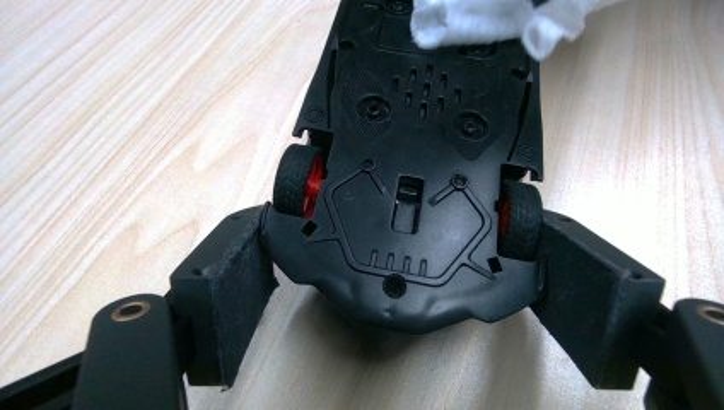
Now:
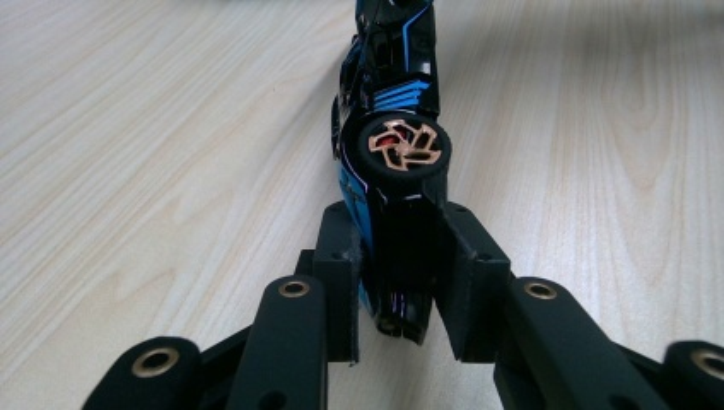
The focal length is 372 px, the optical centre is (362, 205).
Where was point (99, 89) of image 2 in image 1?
[105, 22]
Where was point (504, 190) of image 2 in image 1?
[571, 135]
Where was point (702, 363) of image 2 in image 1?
on the gripper
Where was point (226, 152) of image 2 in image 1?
[248, 92]
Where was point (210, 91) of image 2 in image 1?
[227, 23]
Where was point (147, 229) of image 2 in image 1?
[166, 177]
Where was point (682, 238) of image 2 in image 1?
out of view
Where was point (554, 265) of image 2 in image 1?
[632, 223]
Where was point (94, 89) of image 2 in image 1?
[99, 22]
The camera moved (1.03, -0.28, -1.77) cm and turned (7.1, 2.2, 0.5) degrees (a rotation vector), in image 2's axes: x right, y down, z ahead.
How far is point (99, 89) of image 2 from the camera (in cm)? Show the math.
Same point in image 1: (105, 22)
Lens distortion: small
Corrected for the turn = (105, 22) rotated by (-7.1, -2.2, -0.5) degrees = (96, 74)
Shift in y = 74 - 89 = -15 px
Pixels from centre = 74 - 205 = -131 px
Depth = (focal length * move down - pixels from centre * move ahead) / shift = (372 * (-0.28) - (-131) * (-1.77)) / (-15) = (-104.16 - 231.87) / (-15) = -336.03 / (-15) = 22.4 cm
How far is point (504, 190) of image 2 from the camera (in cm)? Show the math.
Same point in image 1: (571, 135)
Lens distortion: small
Corrected for the turn = (571, 135) rotated by (-7.1, -2.2, -0.5) degrees = (549, 181)
Shift in x = 549 - 504 = 45 px
Pixels from centre = 549 - 362 = 187 px
Depth = (focal length * move right - pixels from centre * move ahead) / shift = (372 * 1.03 - 187 * (-1.77)) / 45 = (383.16 - (-330.99)) / 45 = 714.15 / 45 = 15.9 cm
